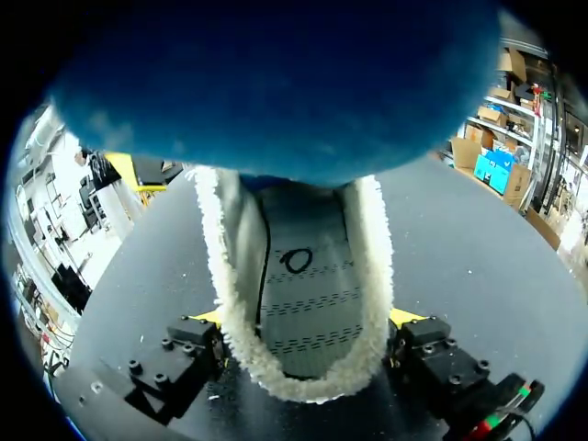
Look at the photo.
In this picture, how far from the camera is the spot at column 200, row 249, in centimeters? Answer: ~17.0 centimeters
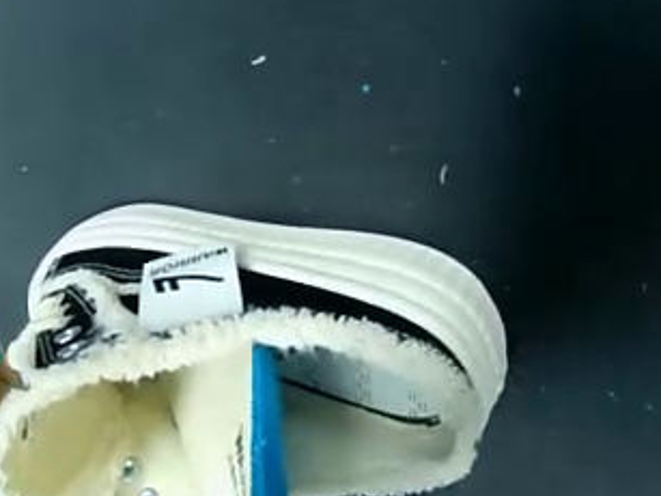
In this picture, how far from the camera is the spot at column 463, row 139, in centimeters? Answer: ~13.2 centimeters
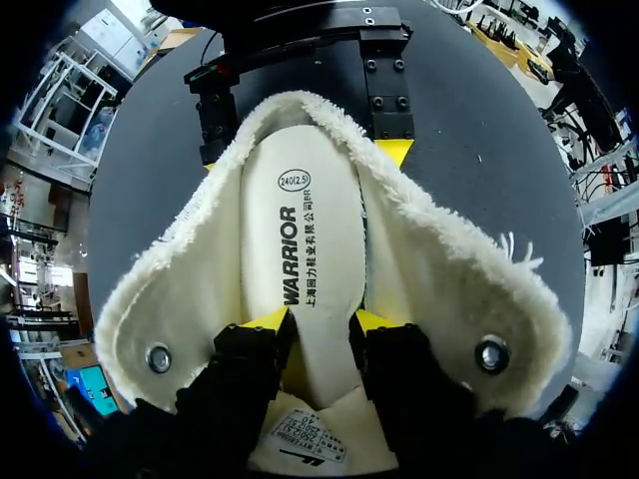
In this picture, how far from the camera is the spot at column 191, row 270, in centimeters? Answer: ~6.6 centimeters
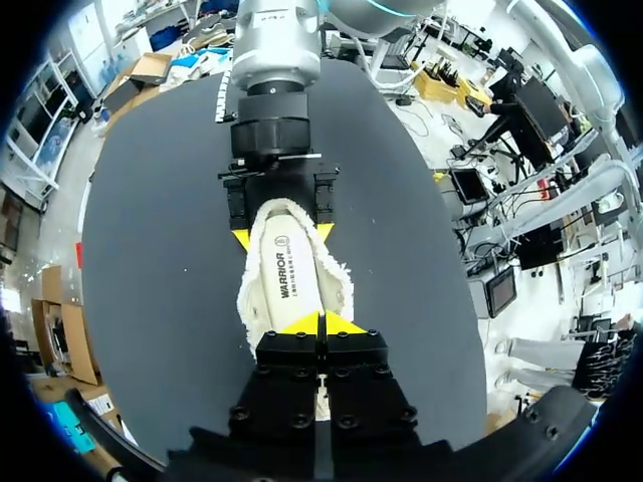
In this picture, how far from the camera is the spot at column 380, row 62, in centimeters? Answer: ~99.6 centimeters
